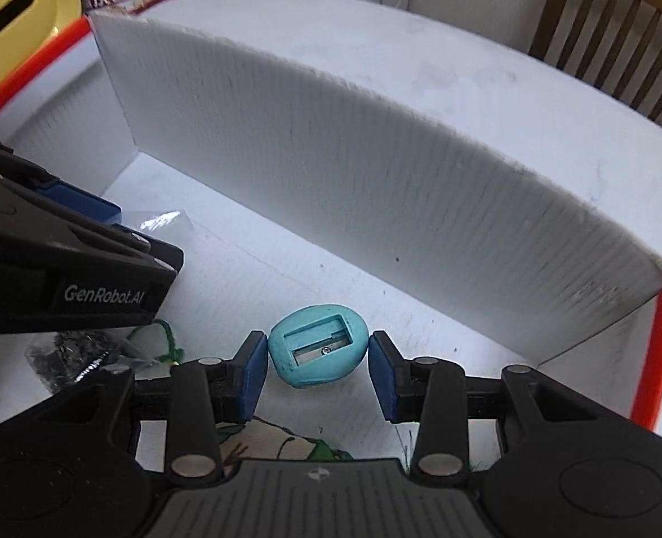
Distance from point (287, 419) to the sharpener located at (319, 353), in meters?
Roughly 0.061 m.

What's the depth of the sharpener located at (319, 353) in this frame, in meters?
About 0.131 m.

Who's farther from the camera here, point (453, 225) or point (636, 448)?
Point (453, 225) is further.

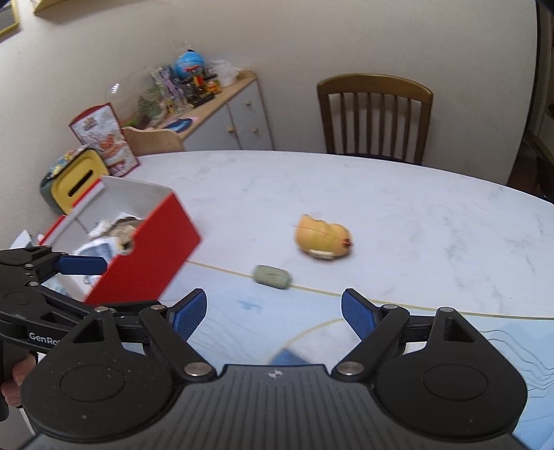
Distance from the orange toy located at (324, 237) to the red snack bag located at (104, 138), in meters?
Roughly 0.614 m.

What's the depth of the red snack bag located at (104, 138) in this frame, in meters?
About 0.546 m.

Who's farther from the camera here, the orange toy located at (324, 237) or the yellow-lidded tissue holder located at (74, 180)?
The yellow-lidded tissue holder is further.

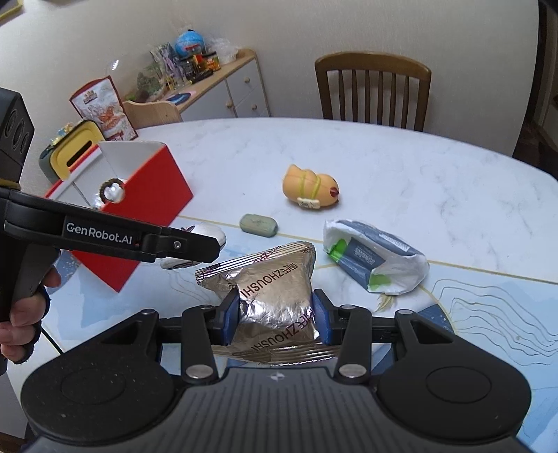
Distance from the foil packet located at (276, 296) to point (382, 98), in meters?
Roughly 0.991 m.

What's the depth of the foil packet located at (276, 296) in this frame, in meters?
About 0.118 m.

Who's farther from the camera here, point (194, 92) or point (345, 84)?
Point (345, 84) is further.

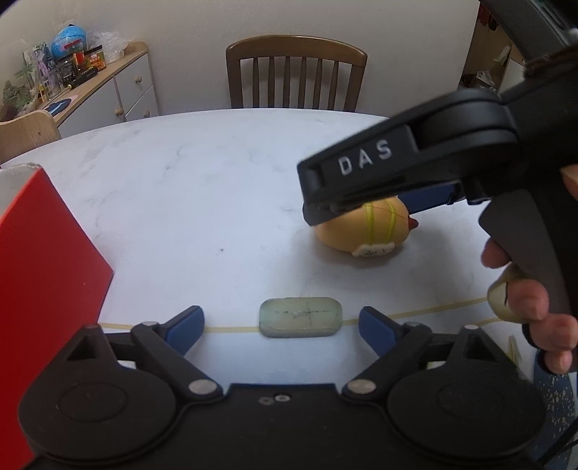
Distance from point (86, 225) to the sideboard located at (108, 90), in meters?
Roughly 0.481 m.

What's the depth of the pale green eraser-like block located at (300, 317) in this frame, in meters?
About 0.146 m.

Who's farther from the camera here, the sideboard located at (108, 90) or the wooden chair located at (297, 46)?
The wooden chair is further.

